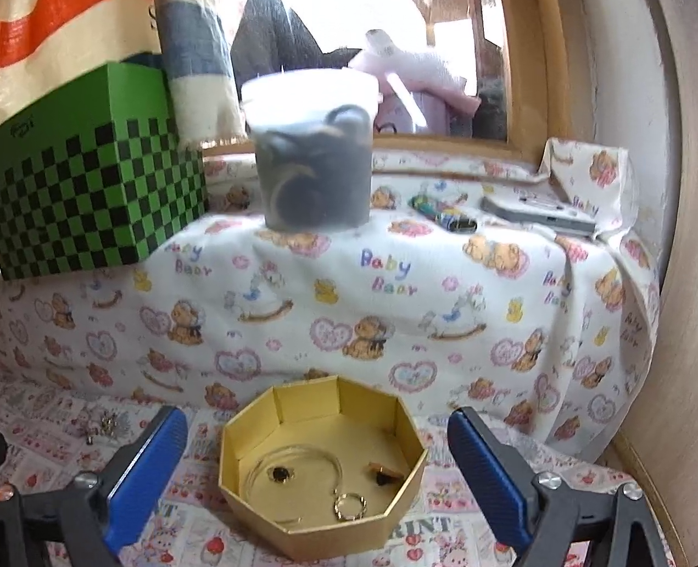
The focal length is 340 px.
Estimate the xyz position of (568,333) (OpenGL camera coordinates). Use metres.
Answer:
(0.163, -0.032, -0.208)

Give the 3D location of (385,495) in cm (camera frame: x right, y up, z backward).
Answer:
(2.6, -13.2, -18.0)

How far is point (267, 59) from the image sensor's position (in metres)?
0.47

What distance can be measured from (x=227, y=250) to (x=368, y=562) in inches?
8.16

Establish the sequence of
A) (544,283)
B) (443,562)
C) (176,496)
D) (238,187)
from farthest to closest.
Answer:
(238,187) > (544,283) > (176,496) > (443,562)

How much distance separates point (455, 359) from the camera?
235mm

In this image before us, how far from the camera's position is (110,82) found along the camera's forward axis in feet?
0.43

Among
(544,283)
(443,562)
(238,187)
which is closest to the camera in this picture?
(443,562)

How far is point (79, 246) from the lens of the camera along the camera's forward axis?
173 millimetres

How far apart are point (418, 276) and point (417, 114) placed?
9.81 inches

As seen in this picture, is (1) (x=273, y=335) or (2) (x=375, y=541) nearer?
(2) (x=375, y=541)

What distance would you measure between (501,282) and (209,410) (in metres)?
0.25

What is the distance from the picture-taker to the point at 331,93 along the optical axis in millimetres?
178

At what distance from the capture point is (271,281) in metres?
0.21

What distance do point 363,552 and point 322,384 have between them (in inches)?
4.84

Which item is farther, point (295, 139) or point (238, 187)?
point (238, 187)

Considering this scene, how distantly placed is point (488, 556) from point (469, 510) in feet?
0.12

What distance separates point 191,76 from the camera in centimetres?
18.6

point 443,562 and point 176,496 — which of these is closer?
point 443,562

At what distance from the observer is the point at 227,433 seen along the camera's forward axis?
191 millimetres

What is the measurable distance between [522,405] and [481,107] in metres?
0.34

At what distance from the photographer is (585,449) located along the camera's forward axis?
261mm

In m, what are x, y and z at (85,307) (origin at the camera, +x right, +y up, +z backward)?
(-0.217, -0.015, -0.216)
